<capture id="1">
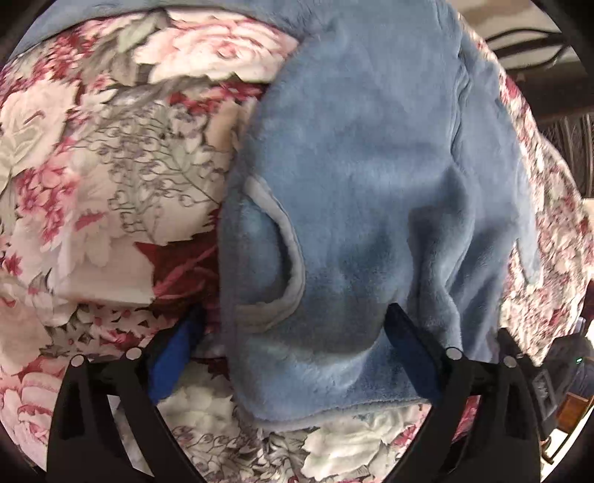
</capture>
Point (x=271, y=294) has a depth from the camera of 8.3 cm.
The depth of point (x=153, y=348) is 6.2 cm.
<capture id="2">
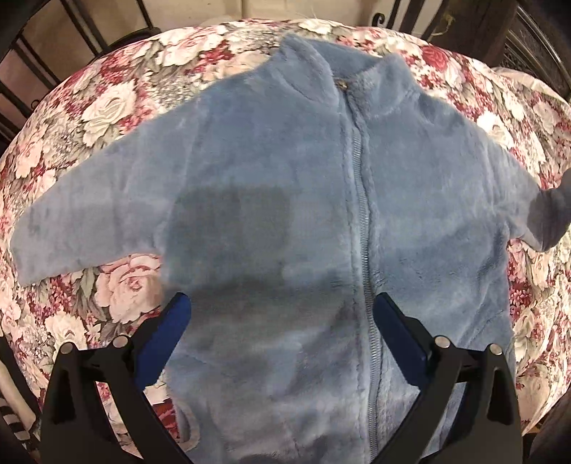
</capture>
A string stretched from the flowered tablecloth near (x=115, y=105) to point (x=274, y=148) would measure 28.4 cm.
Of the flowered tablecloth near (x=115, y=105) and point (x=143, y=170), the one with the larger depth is the flowered tablecloth near (x=115, y=105).
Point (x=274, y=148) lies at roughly 18.4 cm from the camera.
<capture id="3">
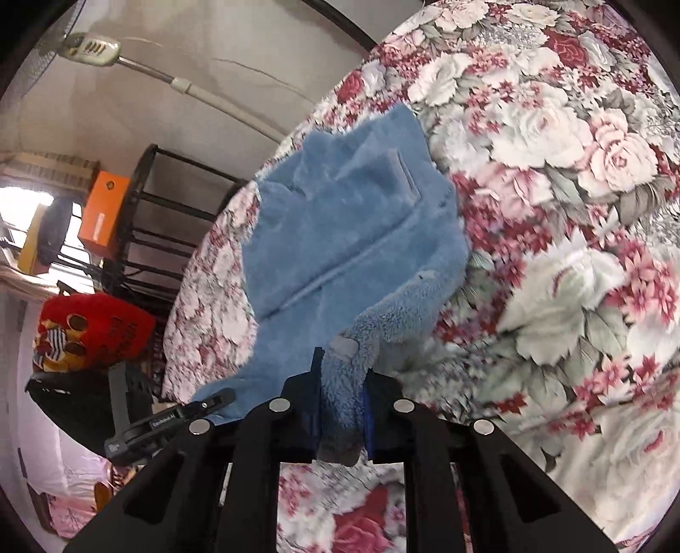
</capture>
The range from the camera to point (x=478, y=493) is 4.8 cm.
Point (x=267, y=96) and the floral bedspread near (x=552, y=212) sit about 94.2 cm from each other.
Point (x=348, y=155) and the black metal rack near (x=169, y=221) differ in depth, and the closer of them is point (x=348, y=155).
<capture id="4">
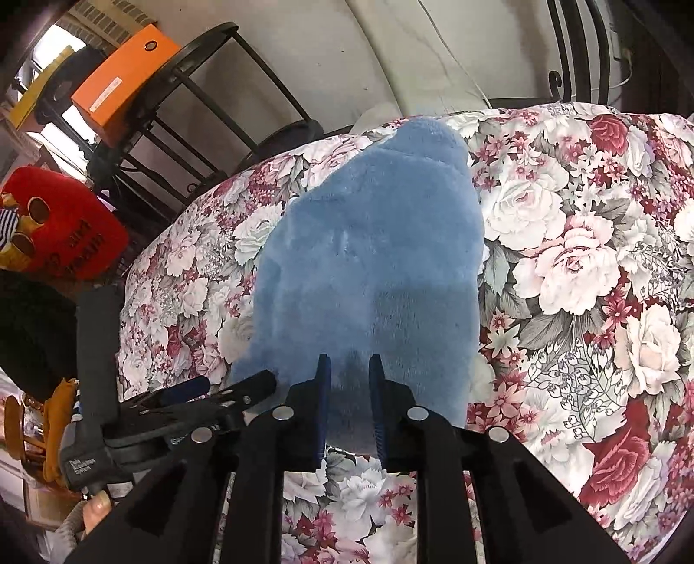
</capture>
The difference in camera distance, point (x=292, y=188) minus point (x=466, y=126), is 14.1 cm.
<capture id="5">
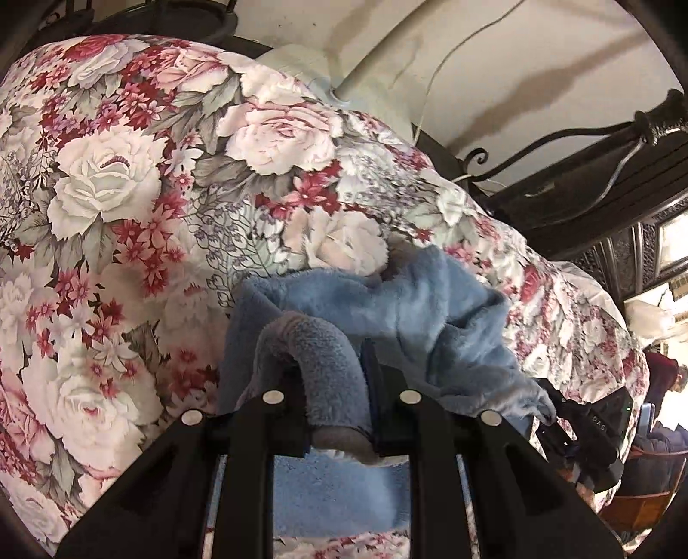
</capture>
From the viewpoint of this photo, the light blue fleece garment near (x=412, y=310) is 18.5 cm away.
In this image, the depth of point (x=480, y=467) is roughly 5.4 cm.
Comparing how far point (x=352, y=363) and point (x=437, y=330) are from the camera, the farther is point (x=437, y=330).
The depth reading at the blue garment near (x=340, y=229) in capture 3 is 31.1 cm.
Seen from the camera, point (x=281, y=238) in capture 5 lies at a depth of 17.1 cm.
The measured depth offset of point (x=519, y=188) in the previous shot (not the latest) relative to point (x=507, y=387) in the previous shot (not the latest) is 3.8 cm.
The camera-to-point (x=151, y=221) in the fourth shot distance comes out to 104.4 cm.
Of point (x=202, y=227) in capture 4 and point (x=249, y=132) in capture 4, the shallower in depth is point (x=202, y=227) in capture 4.
